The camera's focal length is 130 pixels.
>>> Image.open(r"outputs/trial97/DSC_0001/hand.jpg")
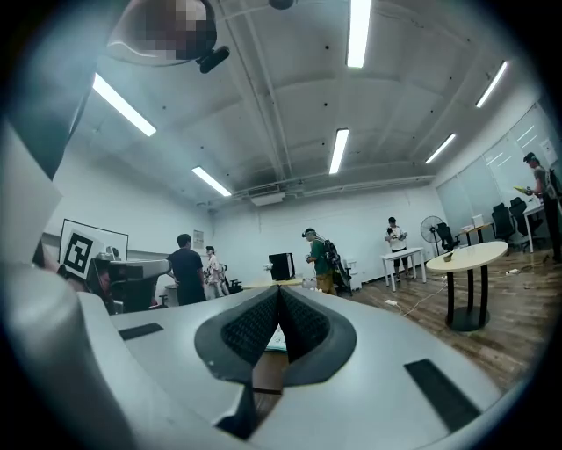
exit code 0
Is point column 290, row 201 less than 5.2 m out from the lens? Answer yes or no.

yes

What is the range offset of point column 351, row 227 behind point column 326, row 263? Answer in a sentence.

It's 1.4 m farther away.

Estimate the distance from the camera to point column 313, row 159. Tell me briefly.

3.5 m.

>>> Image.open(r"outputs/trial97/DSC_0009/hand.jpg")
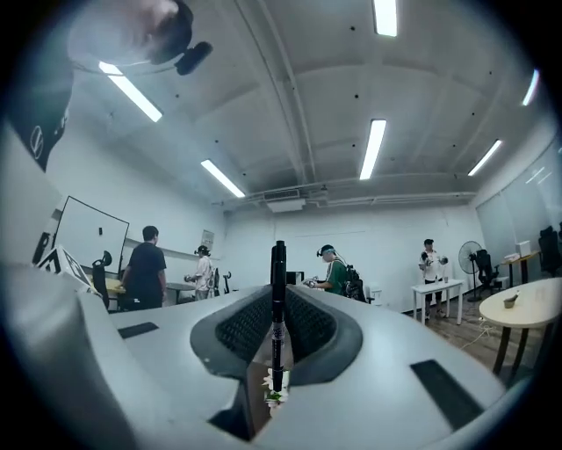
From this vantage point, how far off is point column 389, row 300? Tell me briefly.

2.2 m.

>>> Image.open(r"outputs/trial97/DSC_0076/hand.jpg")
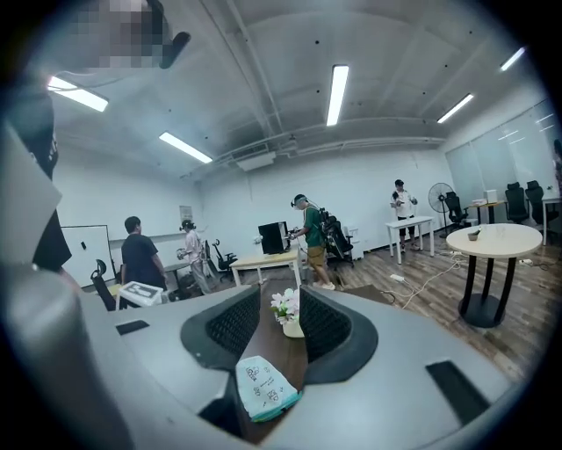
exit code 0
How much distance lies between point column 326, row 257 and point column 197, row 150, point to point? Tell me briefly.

Around 3.7 m.

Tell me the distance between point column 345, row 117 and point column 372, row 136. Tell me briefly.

Somewhere around 0.9 m.

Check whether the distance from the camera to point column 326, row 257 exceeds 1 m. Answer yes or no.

yes

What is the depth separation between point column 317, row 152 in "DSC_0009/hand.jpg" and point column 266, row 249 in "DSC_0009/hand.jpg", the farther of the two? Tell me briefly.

Just about 1.0 m.

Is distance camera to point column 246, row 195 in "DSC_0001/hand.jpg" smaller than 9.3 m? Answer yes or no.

yes

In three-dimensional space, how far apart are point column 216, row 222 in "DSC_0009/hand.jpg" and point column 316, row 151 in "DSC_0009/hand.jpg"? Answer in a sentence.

It comes to 3.5 m.

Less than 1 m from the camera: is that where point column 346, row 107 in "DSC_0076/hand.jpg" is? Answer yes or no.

no

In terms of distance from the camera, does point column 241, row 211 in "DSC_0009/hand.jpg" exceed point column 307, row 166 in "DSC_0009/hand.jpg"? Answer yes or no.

yes

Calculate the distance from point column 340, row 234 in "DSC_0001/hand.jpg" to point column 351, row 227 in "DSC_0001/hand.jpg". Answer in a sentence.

That's roughly 0.4 m.

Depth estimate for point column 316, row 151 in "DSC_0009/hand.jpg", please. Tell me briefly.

2.6 m.

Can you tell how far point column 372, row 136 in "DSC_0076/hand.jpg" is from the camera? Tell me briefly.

2.9 m, roughly.

